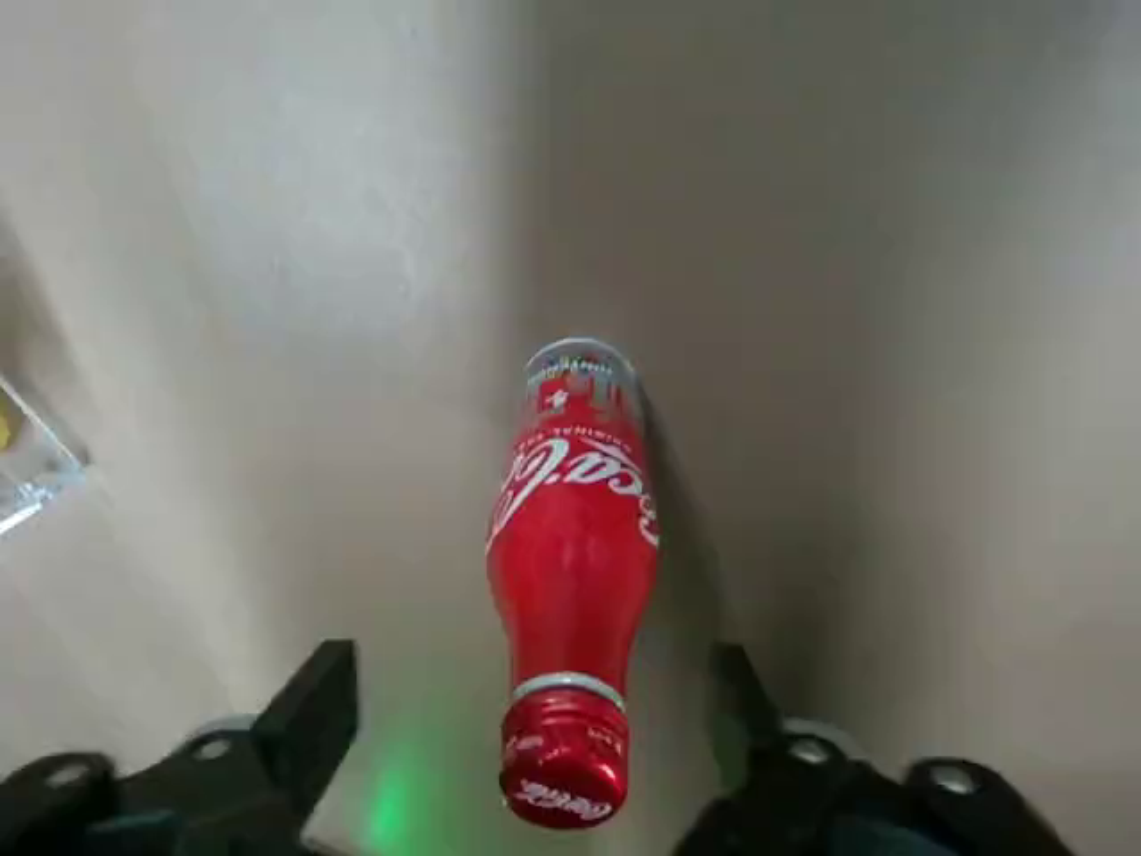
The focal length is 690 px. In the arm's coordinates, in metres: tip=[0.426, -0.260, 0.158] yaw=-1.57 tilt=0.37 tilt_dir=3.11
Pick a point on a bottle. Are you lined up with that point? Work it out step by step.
Bottle: at (571, 555)
Where the gripper would land: (543, 588)
Gap right in the picture ≈ 0.007 m
Gap up in the picture ≈ 0.002 m
Picture right, in the arm's axes = (cos(yaw), sin(yaw)) = (cos(-1.57), sin(-1.57)) = (0.001, -1.000)
Picture up, in the arm's axes = (-sin(yaw), cos(yaw)) = (1.000, 0.001)
Move = gap right × picture right + gap up × picture up = 0.007 × (0.001, -1.000) + 0.002 × (1.000, 0.001) = (0.002, -0.007) m
Target = tip + move = (0.426, -0.260) + (0.002, -0.007) = (0.428, -0.267) m
Length of the move = √(0.002² + (-0.007)²) = 0.007 m
Lined up (within 0.02 m)? 0.007 < 0.02, so yes
